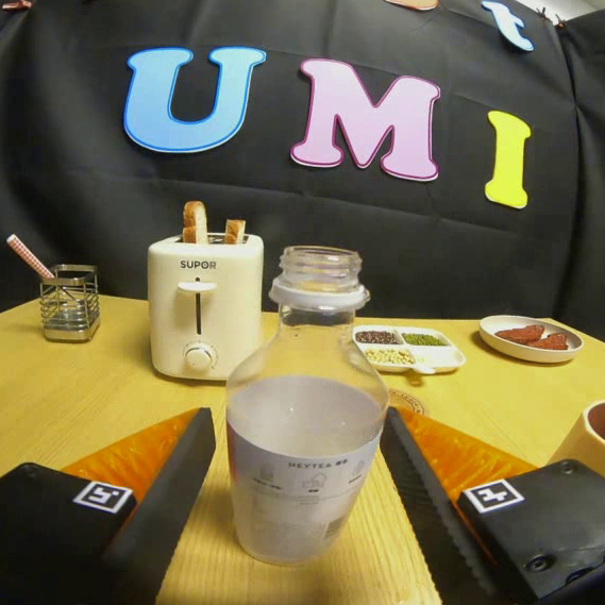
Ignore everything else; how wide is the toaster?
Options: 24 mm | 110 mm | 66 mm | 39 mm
110 mm
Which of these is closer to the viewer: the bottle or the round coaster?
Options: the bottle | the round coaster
the bottle
